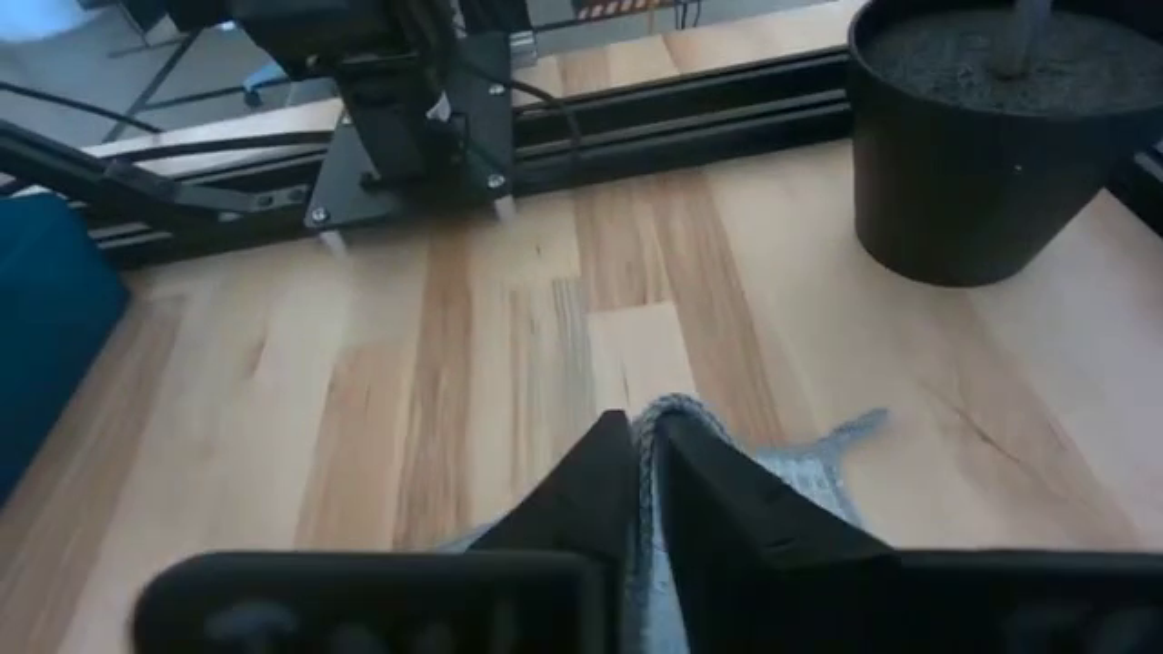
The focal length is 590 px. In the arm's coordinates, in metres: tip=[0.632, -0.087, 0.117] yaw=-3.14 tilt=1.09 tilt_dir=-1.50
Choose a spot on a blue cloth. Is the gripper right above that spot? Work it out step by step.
Blue cloth: pixel (62, 289)
Going straight down, the gripper lands at: (658, 623)
Gap right in the picture ≈ -0.301 m
Gap up in the picture ≈ 0.161 m
Picture right, in the arm's axes = (cos(yaw), sin(yaw)) = (cos(-3.14), sin(-3.14)) = (-1.000, -0.002)
Picture up, in the arm's axes = (-sin(yaw), cos(yaw)) = (0.002, -1.000)
Move = gap right × picture right + gap up × picture up = -0.301 × (-1.000, -0.002) + 0.161 × (0.002, -1.000) = (0.301, -0.160) m
New position = tip + move = (0.632, -0.087) + (0.301, -0.160) = (0.933, -0.247) m
Length of the move = √(0.301² + (-0.160)²) = 0.341 m
Lined up (within 0.02 m)? 0.341 ≥ 0.02, so no
